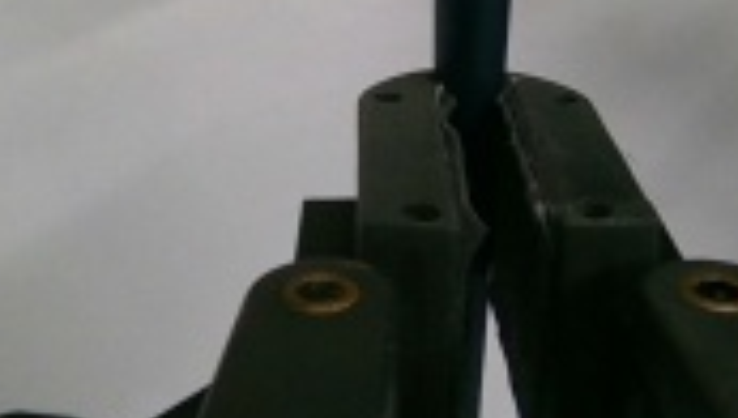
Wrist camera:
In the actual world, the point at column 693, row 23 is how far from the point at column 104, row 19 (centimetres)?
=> 20.3 cm
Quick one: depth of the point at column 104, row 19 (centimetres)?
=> 20.6 cm
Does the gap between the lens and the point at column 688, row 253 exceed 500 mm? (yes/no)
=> no
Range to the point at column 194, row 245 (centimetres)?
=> 19.1 cm
